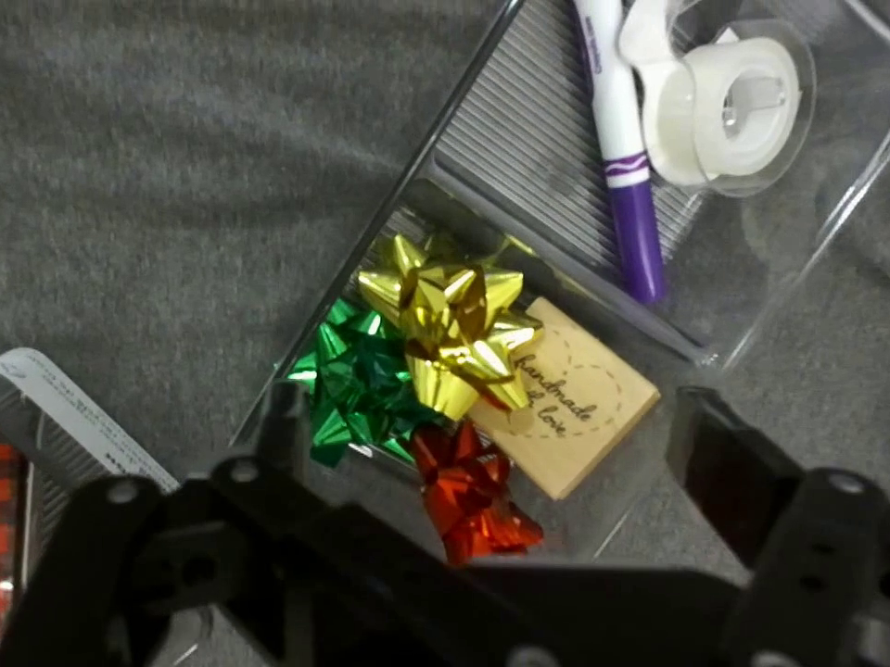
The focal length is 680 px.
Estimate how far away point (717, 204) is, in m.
0.243
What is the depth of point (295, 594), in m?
0.096
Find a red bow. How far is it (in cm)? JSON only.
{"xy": [482, 524], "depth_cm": 21.6}
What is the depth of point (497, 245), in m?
0.220
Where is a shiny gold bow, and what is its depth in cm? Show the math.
Location: (445, 297)
Opposite edges: (422, 249), (509, 408)
Apparent span = √((509 - 422)² + (408 - 249)²) = 181 px
Actual span ≈ 5.9 cm
Depth = focal length × actual span / apparent span = 680 × 5.9 / 181 = 22.2 cm
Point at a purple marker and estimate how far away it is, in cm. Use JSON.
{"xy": [634, 256], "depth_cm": 23.9}
